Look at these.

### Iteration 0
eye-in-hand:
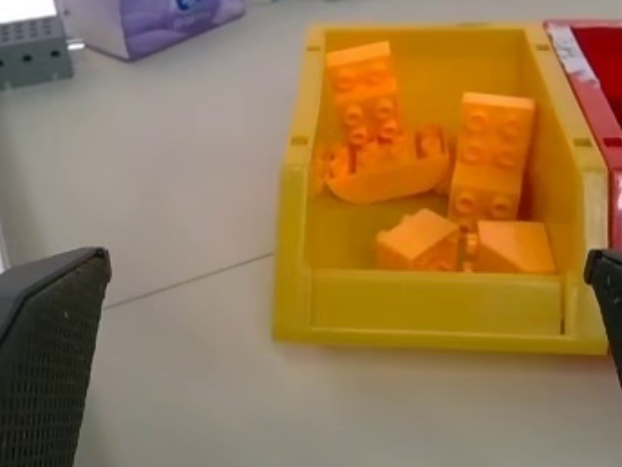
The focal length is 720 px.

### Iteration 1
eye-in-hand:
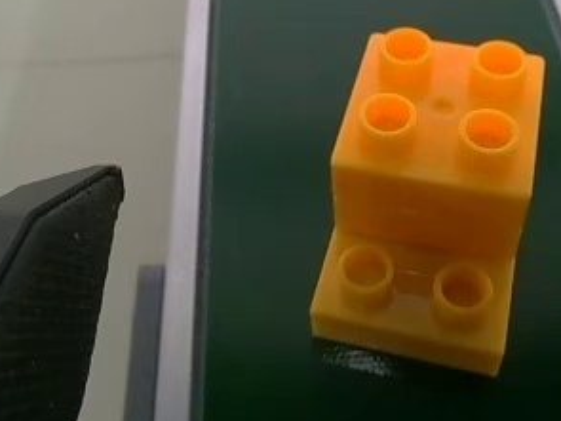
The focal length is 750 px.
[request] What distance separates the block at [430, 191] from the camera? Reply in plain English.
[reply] From where the picture was taken, the block at [430, 191] is about 10.0 cm away.
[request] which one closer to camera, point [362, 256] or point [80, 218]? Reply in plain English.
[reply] Weighing point [362, 256] against point [80, 218] for camera distance, the nearer is point [80, 218].
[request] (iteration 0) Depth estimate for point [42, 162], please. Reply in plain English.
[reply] In camera coordinates, point [42, 162] has a depth of 41.9 cm.
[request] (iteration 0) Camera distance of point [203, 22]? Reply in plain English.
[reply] In camera coordinates, point [203, 22] has a depth of 54.7 cm.
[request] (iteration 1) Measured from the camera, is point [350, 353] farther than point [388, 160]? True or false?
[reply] True.
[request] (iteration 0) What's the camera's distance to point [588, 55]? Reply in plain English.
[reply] The distance from the camera to point [588, 55] is 35.7 cm.
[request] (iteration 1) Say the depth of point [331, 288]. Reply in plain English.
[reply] The z-distance from the camera to point [331, 288] is 11.6 cm.
